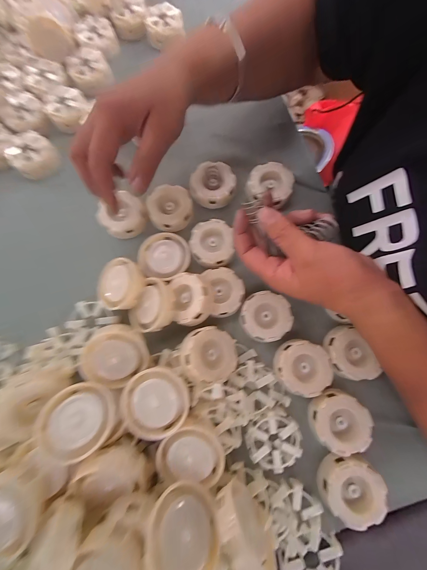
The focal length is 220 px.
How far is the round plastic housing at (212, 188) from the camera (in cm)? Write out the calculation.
Edges: (211, 161), (211, 209)
Real size ≈ 6.8 cm
Size in the image = 209 − 161 = 48 px
Depth = focal length × real size ÷ size in the image = 220 × 6.8 ÷ 48 = 31.2 cm
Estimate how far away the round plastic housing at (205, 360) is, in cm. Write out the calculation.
Edges: (206, 326), (206, 386)
Real size ≈ 6.7 cm
Size in the image = 386 − 326 = 60 px
Depth = focal length × real size ÷ size in the image = 220 × 6.7 ÷ 60 = 24.6 cm
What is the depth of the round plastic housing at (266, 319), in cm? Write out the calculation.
Edges: (239, 317), (293, 317)
Real size ≈ 6.8 cm
Size in the image = 293 − 239 = 54 px
Depth = focal length × real size ÷ size in the image = 220 × 6.8 ÷ 54 = 27.7 cm
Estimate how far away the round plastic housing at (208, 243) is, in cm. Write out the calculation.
Edges: (212, 218), (212, 267)
Real size ≈ 6.6 cm
Size in the image = 267 − 218 = 49 px
Depth = focal length × real size ÷ size in the image = 220 × 6.6 ÷ 49 = 29.6 cm
